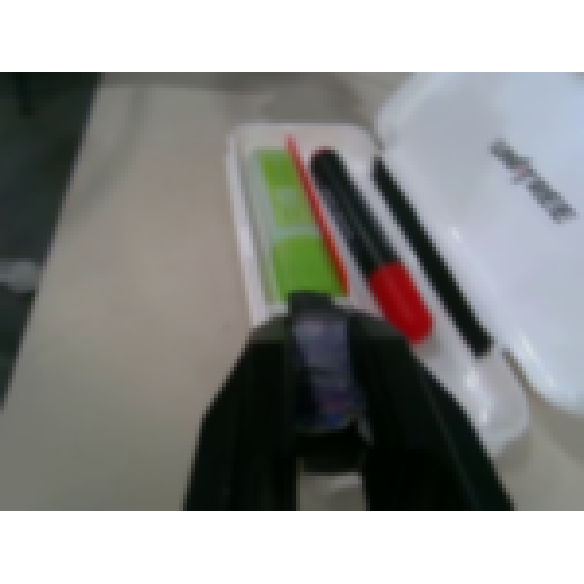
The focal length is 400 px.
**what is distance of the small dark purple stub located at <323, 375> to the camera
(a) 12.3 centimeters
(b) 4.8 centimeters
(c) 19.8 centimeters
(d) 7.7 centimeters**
d

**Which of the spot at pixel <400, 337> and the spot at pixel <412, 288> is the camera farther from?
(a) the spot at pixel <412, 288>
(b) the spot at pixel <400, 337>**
a

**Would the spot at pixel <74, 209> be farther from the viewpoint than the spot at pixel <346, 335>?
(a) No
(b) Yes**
b

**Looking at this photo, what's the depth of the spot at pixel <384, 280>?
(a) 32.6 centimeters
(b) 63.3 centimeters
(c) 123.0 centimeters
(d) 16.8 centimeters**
d

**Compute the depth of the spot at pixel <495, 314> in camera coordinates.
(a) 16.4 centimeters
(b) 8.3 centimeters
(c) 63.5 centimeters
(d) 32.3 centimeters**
a

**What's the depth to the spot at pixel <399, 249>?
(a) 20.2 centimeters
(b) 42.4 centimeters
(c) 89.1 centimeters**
a

